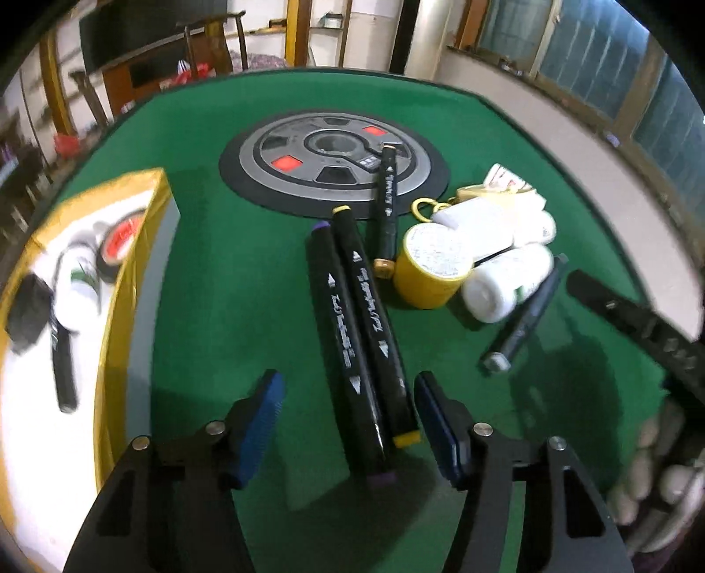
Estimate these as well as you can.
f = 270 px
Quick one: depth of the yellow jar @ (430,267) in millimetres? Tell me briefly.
131 millimetres.

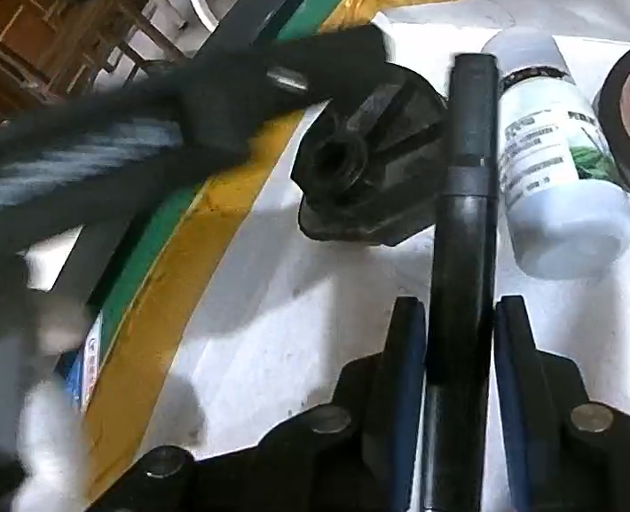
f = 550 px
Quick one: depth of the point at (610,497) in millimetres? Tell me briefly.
60 millimetres.

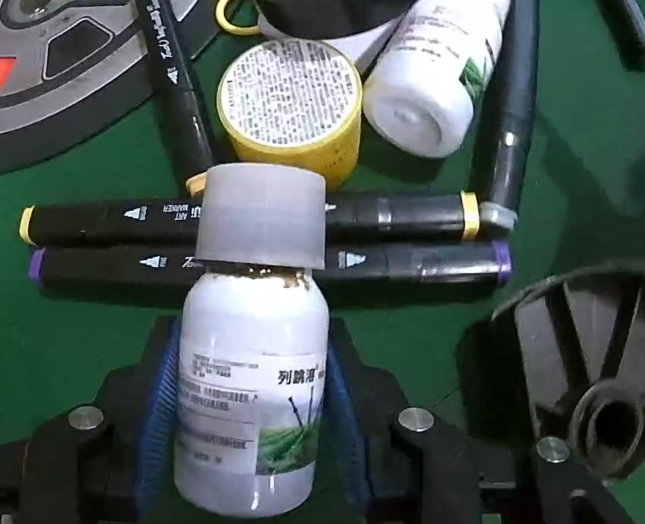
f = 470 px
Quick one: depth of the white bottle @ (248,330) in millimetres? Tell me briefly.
93 millimetres.

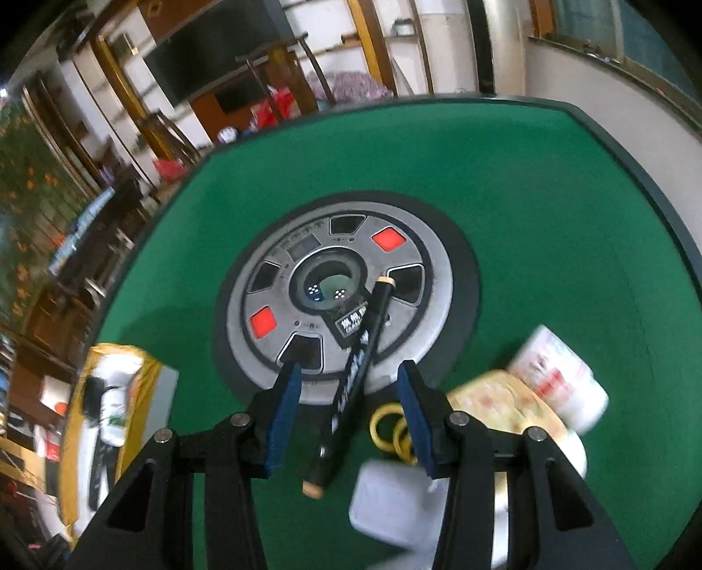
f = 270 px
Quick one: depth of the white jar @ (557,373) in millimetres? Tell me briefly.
106 millimetres.

